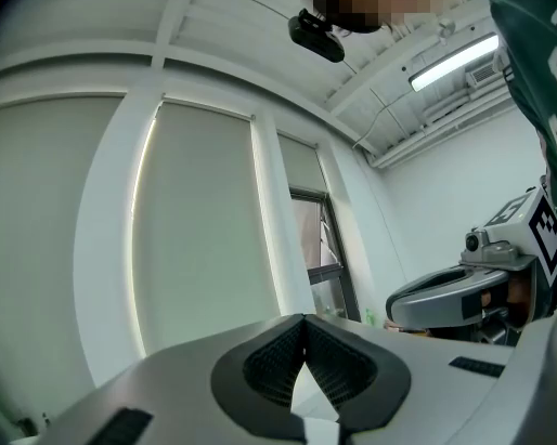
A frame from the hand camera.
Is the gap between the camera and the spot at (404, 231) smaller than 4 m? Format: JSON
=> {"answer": true}
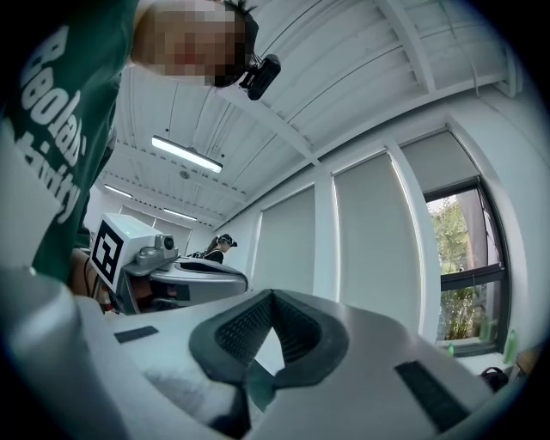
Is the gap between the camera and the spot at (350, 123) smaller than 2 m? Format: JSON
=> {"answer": true}
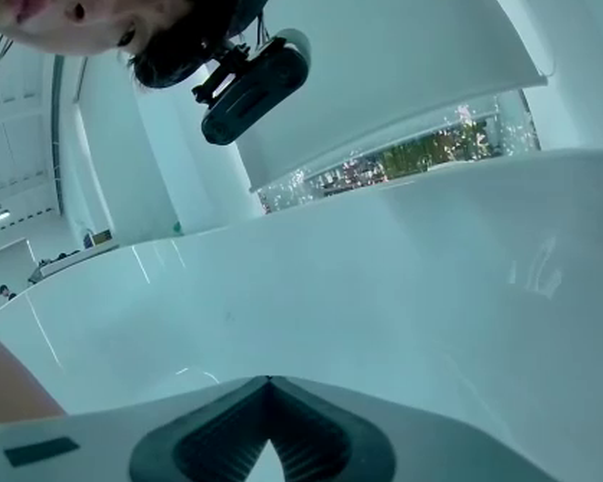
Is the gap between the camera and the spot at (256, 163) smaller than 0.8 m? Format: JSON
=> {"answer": true}
